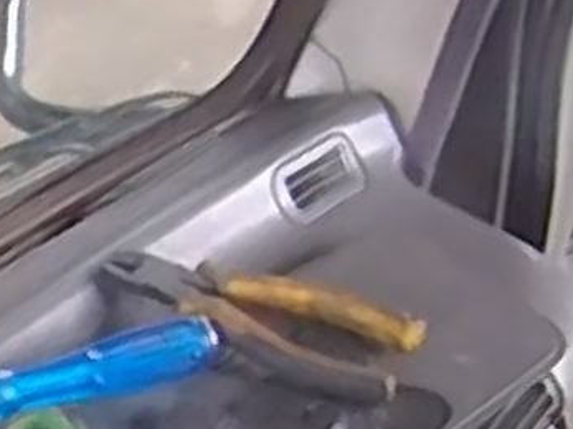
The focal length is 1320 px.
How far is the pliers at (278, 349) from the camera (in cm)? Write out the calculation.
Edges: (127, 252), (416, 348)
Physical size across the view ≈ 14.7 cm
Size in pixels = √((416 - 127)² + (348 - 252)²) = 305 px
Distance = focal length × physical size / size in pixels = 1320 × 14.7 / 305 = 63.6 cm
